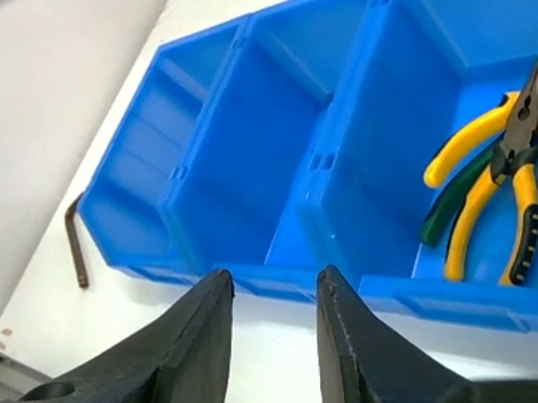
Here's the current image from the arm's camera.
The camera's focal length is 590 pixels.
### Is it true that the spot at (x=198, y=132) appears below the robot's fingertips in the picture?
no

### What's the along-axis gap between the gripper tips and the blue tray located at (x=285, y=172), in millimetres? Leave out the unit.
291

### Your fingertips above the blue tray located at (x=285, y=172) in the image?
no

